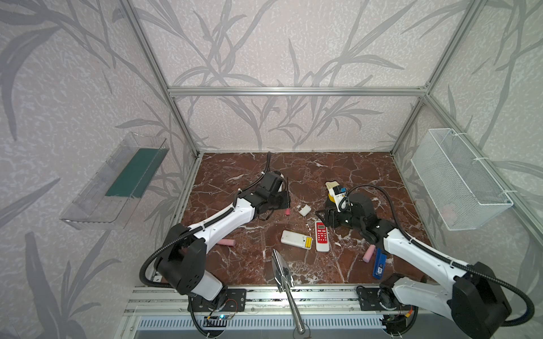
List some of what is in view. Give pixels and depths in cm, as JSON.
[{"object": "white remote control", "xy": [305, 211], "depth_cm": 100.2}, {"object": "white wire basket", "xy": [463, 189], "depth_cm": 65.3}]
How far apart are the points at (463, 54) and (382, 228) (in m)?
0.759
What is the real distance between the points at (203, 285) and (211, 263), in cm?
31.5
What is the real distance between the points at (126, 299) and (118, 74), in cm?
79.9
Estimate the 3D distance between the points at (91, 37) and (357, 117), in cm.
108.7
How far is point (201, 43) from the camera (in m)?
0.833
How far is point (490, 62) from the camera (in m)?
0.702
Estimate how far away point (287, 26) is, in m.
0.795
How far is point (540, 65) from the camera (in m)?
0.567
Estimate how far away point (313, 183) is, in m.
1.110
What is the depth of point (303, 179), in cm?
111.7
